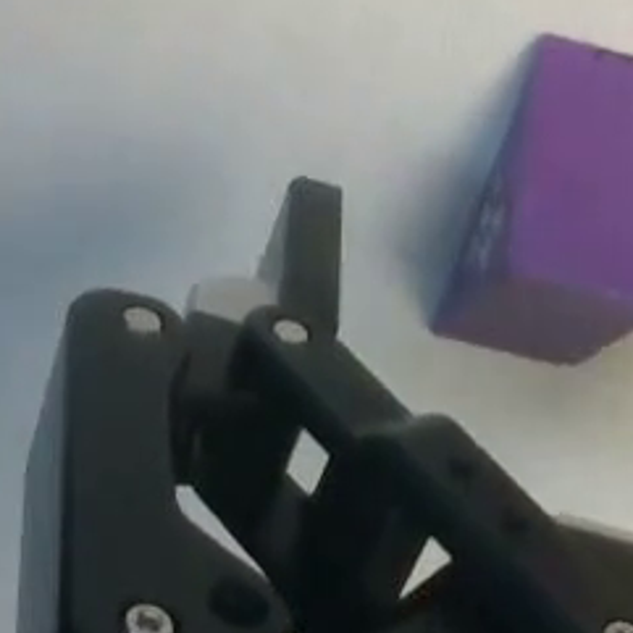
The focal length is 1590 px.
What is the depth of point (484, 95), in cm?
27.1
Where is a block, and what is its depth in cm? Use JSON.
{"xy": [568, 253], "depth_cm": 25.6}
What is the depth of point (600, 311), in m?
0.265
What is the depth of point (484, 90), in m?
0.270
